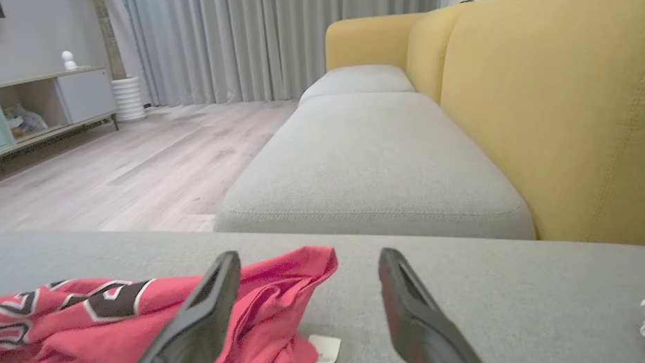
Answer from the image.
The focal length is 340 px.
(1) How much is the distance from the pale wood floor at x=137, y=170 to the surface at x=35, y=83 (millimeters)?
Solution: They're about 1158 mm apart.
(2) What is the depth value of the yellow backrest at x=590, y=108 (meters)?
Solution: It's 0.500 m away.
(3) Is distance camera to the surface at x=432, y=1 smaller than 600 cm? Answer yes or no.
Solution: yes
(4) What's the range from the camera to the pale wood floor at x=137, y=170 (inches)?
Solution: The pale wood floor at x=137, y=170 sits about 73.9 in away.
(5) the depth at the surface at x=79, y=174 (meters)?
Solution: Close to 1.890 m.
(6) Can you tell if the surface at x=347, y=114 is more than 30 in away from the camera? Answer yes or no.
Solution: yes
